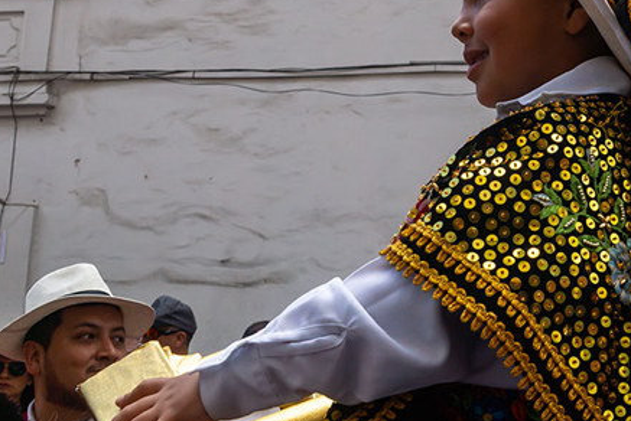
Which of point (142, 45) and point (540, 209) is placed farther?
point (142, 45)

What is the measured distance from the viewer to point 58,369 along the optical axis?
13.0 feet

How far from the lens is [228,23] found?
7855mm

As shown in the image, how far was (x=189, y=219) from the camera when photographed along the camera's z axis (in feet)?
25.1

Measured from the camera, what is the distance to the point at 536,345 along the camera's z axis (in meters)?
1.49

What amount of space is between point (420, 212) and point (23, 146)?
683cm

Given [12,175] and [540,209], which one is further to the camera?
[12,175]

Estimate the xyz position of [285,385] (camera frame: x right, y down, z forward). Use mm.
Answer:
(-42, 250, 1512)

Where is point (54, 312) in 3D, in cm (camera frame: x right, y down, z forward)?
(-97, 38, 407)

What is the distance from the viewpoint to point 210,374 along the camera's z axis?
154 cm

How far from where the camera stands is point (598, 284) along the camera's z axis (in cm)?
154

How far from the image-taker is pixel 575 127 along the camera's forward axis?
169cm

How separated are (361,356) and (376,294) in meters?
0.09

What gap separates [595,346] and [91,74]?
270 inches

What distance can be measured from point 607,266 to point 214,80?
6395 millimetres

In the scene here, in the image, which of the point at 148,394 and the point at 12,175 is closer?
the point at 148,394

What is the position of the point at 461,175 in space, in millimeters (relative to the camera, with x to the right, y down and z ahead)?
(226, -55, 1616)

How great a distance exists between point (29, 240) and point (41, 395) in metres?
4.15

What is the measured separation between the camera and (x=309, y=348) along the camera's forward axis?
1500 millimetres

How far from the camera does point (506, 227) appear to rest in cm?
156

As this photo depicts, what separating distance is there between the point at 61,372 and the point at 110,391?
2297 mm
